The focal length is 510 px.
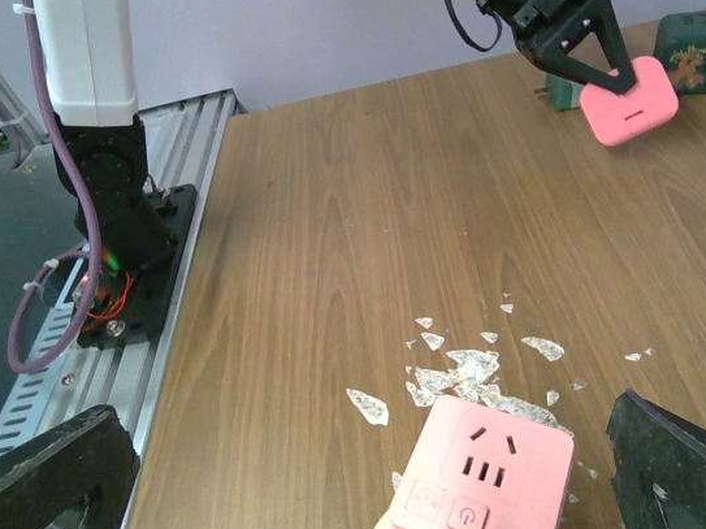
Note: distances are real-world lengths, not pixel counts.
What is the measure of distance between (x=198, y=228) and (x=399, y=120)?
0.801 ft

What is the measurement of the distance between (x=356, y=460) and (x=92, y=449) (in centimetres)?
24.2

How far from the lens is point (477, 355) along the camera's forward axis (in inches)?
13.16

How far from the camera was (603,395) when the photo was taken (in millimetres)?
296

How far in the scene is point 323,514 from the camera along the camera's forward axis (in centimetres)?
28.8

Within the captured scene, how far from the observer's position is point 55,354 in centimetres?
38.3

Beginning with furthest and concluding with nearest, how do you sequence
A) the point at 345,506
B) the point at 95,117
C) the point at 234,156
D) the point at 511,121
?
the point at 234,156, the point at 511,121, the point at 95,117, the point at 345,506

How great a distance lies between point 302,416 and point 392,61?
50.2cm

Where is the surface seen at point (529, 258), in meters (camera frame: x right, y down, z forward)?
(0.134, -0.005, 0.382)

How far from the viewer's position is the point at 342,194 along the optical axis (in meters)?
0.489

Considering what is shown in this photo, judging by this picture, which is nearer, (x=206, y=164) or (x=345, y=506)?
(x=345, y=506)

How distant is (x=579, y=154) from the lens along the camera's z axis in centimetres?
45.1

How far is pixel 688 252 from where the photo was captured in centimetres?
35.1

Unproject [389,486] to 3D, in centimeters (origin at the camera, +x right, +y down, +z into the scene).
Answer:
(2.1, 12.7, 29.0)

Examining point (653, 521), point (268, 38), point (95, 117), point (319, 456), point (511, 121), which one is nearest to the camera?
point (653, 521)

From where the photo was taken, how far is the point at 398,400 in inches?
12.82

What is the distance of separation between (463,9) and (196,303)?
47.7 centimetres

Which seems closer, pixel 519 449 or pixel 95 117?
pixel 519 449

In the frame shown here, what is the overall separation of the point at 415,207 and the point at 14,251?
43.0cm

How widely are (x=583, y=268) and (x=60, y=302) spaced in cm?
45.0

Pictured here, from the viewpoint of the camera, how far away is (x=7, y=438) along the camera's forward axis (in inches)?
14.80

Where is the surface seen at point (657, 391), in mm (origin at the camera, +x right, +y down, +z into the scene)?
(177, 74, 290)

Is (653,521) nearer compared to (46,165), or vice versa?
(653,521)
